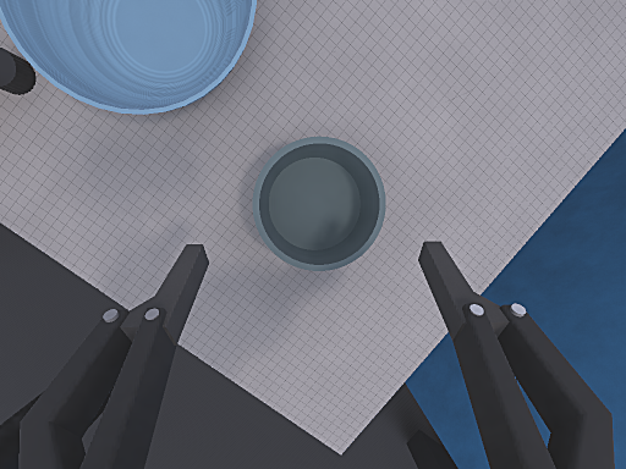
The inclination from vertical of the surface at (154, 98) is 42 degrees.
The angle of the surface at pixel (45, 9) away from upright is 37 degrees.
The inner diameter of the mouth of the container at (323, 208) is 88 mm.
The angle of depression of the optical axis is 82 degrees.
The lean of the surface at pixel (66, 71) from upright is 28 degrees.
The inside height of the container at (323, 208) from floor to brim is 46 mm.
